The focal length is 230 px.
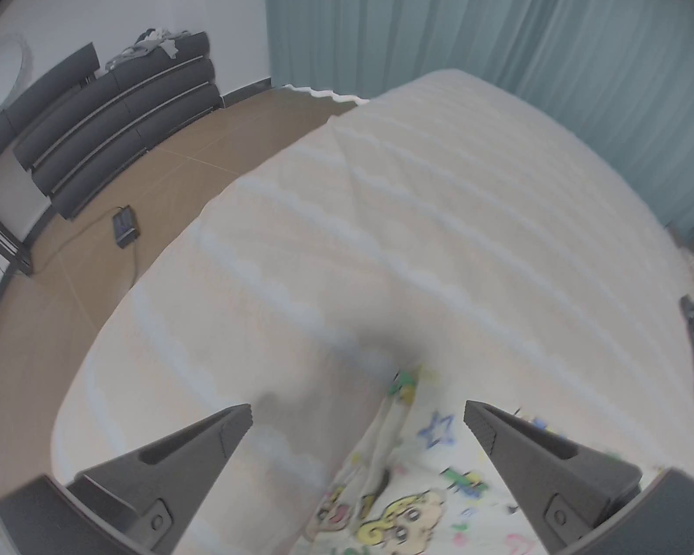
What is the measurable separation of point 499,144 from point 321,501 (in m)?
0.515

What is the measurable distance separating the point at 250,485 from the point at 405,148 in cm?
35.7

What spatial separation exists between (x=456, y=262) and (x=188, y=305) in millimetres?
213

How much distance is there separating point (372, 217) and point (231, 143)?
119.0cm

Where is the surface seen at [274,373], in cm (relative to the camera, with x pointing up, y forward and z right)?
(-5.8, 12.8, -4.5)

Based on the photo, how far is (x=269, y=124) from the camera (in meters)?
1.121

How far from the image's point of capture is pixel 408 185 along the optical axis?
0.738ft

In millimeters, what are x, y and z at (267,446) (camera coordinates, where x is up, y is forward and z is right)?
(-95, 106, -47)

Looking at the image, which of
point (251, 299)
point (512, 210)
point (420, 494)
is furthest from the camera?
point (512, 210)

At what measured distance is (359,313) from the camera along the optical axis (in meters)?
0.152

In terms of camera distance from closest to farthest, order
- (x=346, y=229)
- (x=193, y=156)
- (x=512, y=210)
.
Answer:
(x=346, y=229)
(x=512, y=210)
(x=193, y=156)

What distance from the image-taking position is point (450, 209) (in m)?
0.213

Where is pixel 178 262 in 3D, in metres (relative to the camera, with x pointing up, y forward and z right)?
(0.014, 0.163, -0.139)

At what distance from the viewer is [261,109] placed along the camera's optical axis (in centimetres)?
123.3

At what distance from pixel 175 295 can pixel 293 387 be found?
0.113 metres

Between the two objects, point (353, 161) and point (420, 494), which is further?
point (353, 161)

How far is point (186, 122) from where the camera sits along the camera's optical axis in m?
1.084

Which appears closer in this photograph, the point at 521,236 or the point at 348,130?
the point at 521,236

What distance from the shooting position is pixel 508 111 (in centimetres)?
46.9

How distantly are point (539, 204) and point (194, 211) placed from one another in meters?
0.990

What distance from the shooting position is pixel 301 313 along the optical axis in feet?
0.489

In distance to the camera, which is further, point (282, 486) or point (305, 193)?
point (305, 193)

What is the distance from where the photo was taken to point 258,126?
1.102 m
